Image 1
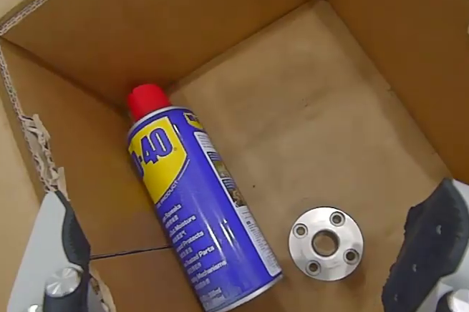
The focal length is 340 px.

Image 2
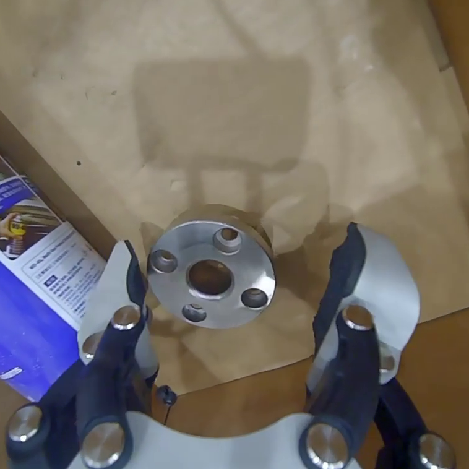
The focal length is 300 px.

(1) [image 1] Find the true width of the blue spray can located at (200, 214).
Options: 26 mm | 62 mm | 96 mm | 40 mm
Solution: 62 mm
